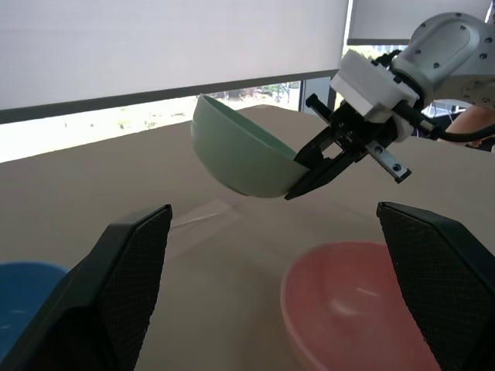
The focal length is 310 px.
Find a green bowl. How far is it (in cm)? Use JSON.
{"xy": [243, 156], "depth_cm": 24.6}
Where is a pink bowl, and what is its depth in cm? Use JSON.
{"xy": [349, 322], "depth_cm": 25.0}
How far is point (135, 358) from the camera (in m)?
0.071
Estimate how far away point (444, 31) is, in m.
0.241
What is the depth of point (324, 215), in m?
0.397
